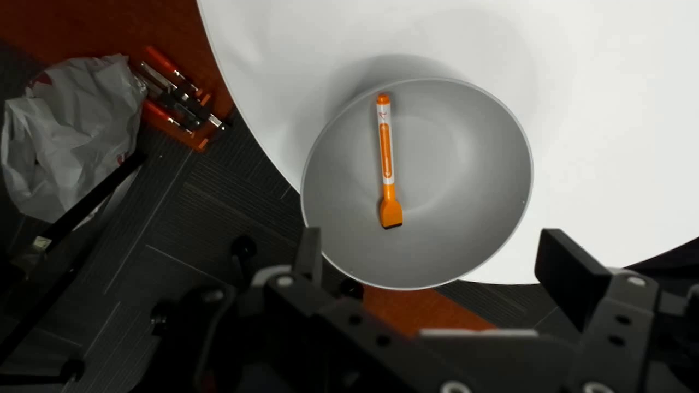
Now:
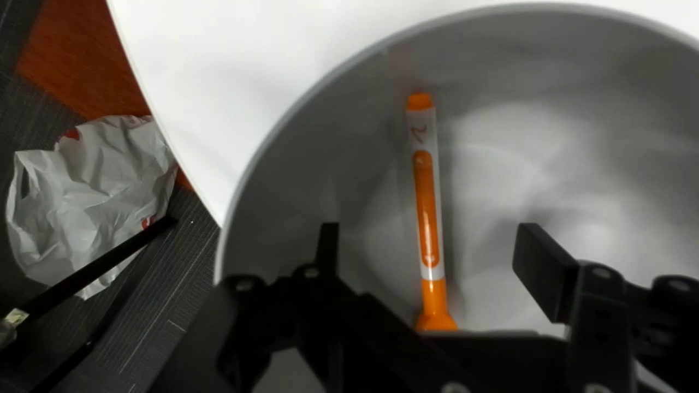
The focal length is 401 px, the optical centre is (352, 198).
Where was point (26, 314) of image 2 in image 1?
[49, 240]
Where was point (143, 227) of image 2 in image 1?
[119, 163]
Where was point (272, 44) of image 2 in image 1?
[304, 64]
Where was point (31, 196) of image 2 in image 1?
[17, 139]
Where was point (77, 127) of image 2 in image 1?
[47, 73]
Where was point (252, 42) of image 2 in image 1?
[294, 63]
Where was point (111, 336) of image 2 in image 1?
[92, 263]
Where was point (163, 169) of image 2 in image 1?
[132, 109]
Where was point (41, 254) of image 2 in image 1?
[31, 192]
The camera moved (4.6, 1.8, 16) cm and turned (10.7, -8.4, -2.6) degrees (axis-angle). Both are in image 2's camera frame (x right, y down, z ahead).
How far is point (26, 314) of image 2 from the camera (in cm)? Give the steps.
In image 1: (49, 240)
Lens distortion: small
With the camera's turn undone = (49, 240) rotated by (-10.7, 8.4, 2.6) degrees = (122, 299)
Shift in x = 122 - 26 = 96 px
Pixels from centre = 122 - 352 = -230 px
Depth = (focal length · move right - pixels from centre · move ahead) / shift = (401 · 4.6 - (-230) · 16) / 96 = (1844.6 - (-3680)) / 96 = 5524.6 / 96 = 57.5 cm
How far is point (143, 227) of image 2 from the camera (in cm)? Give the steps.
In image 1: (119, 163)
Lens distortion: small
With the camera's turn undone = (119, 163) rotated by (-10.7, 8.4, 2.6) degrees = (192, 229)
Shift in x = 192 - 143 = 49 px
Pixels from centre = 192 - 352 = -160 px
Depth = (focal length · move right - pixels from centre · move ahead) / shift = (401 · 4.6 - (-160) · 16) / 49 = (1844.6 - (-2560)) / 49 = 4404.6 / 49 = 89.9 cm
